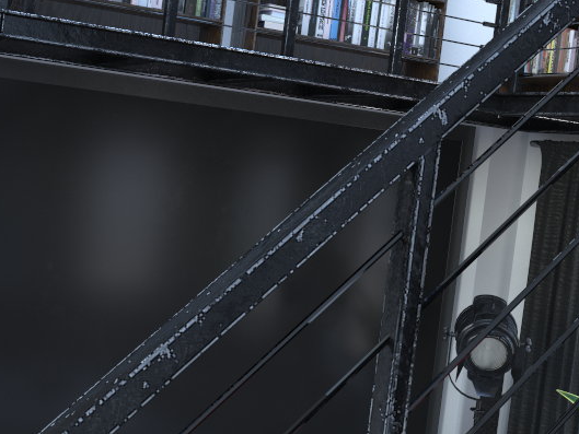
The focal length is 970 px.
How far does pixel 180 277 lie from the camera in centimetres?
487

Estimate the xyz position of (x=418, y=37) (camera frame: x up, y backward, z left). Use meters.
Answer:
(0.91, -4.89, -0.65)

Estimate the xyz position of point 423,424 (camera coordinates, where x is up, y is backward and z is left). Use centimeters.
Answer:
(-119, -562, -76)

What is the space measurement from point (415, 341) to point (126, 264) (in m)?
3.90

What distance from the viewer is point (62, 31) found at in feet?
11.4

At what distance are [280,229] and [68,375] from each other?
400 centimetres

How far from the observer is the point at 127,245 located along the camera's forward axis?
15.5ft

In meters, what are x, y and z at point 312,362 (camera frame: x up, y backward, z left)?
(-0.78, -5.26, -0.12)

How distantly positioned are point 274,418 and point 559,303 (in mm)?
1614

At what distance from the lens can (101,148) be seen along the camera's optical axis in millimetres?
4620

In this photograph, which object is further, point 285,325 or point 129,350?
point 285,325

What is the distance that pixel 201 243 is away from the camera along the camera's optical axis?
490cm

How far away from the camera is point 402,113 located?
513 centimetres

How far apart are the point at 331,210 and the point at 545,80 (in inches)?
181

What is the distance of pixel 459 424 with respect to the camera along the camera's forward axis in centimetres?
558

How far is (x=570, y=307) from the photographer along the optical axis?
4993 millimetres

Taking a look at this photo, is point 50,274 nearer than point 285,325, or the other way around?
point 50,274

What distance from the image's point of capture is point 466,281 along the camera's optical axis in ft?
18.3

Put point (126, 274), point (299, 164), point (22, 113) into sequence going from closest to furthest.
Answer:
point (22, 113) < point (126, 274) < point (299, 164)

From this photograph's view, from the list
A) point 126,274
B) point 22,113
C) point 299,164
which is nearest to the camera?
point 22,113

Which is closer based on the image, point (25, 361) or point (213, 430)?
point (25, 361)

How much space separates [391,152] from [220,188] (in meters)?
4.02

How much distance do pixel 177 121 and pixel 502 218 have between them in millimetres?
1995
